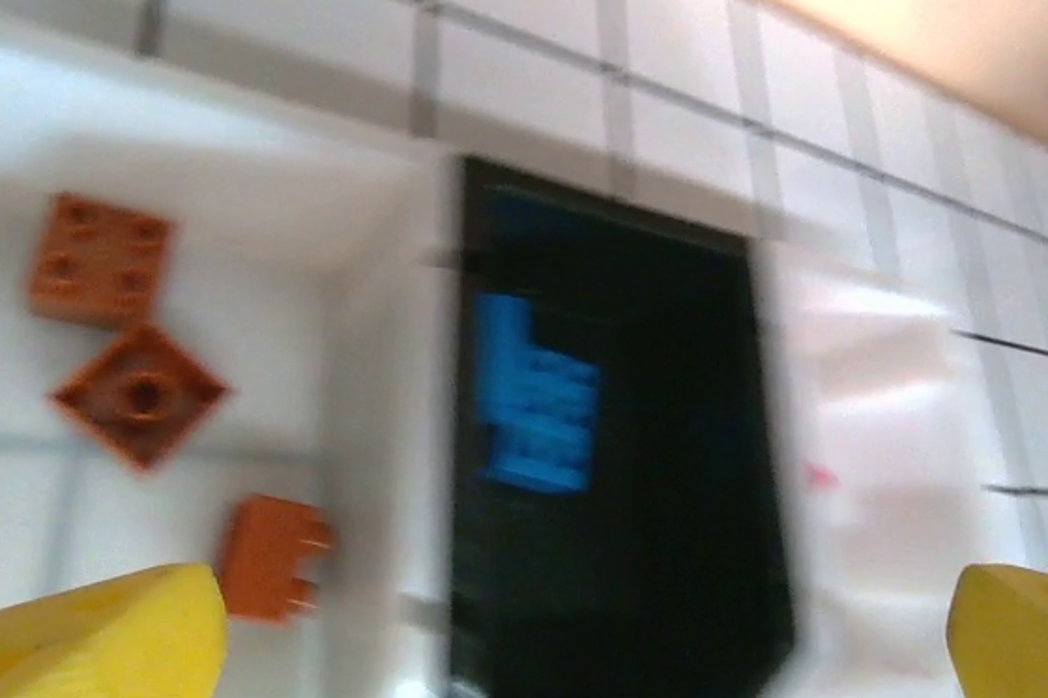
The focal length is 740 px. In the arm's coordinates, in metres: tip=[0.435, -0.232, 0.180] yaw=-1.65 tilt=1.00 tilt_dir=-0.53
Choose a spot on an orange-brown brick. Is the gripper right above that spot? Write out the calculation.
Orange-brown brick: pixel (274, 534)
Going straight down, the gripper lands at: (302, 619)
Offset right in the image ≈ -0.011 m
Offset up in the image ≈ 0.021 m
Image right, in the arm's axes = (cos(yaw), sin(yaw)) = (cos(-1.65), sin(-1.65)) = (-0.079, -0.997)
Image up, in the arm's axes = (-sin(yaw), cos(yaw)) = (0.997, -0.079)
Move = offset right × image right + offset up × image up = -0.011 × (-0.079, -0.997) + 0.021 × (0.997, -0.079) = (0.022, 0.009) m
Target = tip + move = (0.435, -0.232) + (0.022, 0.009) = (0.457, -0.223) m
Distance to move = √(0.022² + 0.009²) = 0.024 m
Lined up (within 0.02 m)? 0.024 ≥ 0.02, so no
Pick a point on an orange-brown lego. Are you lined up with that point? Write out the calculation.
Orange-brown lego: pixel (141, 397)
Going straight down, the gripper lands at: (302, 619)
Offset right in the image ≈ -0.049 m
Offset up in the image ≈ 0.056 m
Image right, in the arm's axes = (cos(yaw), sin(yaw)) = (cos(-1.65), sin(-1.65)) = (-0.079, -0.997)
Image up, in the arm's axes = (-sin(yaw), cos(yaw)) = (0.997, -0.079)
Move = offset right × image right + offset up × image up = -0.049 × (-0.079, -0.997) + 0.056 × (0.997, -0.079) = (0.060, 0.044) m
Target = tip + move = (0.435, -0.232) + (0.060, 0.044) = (0.495, -0.188) m
Distance to move = √(0.060² + 0.044²) = 0.074 m
Lined up (within 0.02 m)? 0.074 ≥ 0.02, so no
